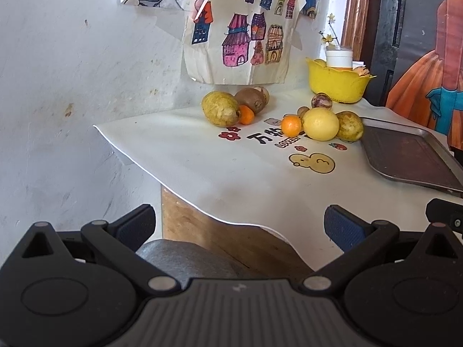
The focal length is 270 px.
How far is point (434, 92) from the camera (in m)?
0.812
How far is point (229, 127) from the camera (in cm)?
41.0
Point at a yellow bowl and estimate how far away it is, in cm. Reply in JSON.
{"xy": [343, 86], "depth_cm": 66.4}
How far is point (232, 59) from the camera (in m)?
0.516
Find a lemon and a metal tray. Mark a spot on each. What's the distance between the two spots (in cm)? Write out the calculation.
Lemon: pixel (321, 124), depth ≈ 39.5 cm
Metal tray: pixel (404, 153), depth ≈ 41.6 cm
Gap in the image plane ≈ 18.2 cm
Depth gap = 41.6 - 39.5 = 2.1 cm
Straight-line distance = √(gap in the image plane² + depth gap²) = √(18.2² + 2.1²) = 18.3 cm
